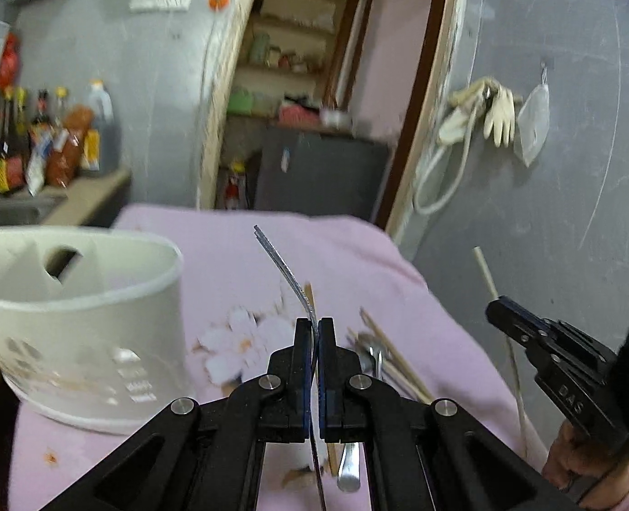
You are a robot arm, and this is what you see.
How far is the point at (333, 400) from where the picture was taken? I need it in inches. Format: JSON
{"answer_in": 2.9}
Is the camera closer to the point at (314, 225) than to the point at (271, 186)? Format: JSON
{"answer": true}
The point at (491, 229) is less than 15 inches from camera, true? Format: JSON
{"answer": false}
